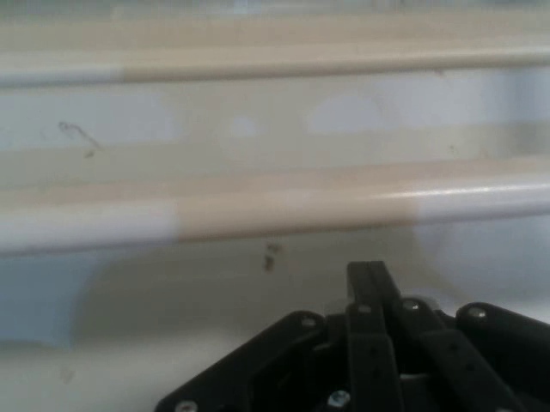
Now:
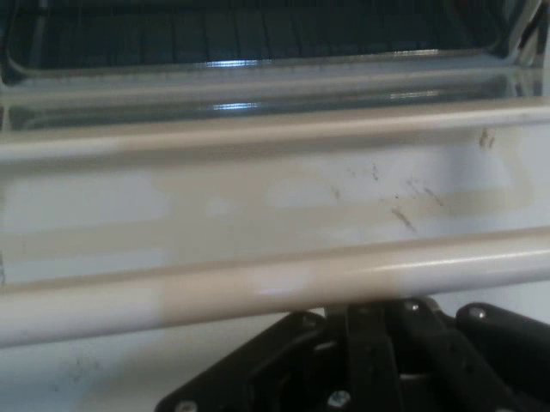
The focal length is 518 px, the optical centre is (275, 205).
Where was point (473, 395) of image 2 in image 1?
on the gripper
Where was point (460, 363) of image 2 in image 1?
on the gripper
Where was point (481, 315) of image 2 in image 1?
on the gripper
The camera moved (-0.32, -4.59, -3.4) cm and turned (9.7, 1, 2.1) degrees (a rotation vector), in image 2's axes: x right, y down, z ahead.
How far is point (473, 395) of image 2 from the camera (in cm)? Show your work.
In image 1: it moves with the camera, so can't triangulate
Depth ≈ 9.5 cm
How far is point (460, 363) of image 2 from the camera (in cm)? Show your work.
In image 1: it moves with the camera, so can't triangulate
Depth ≈ 10.5 cm
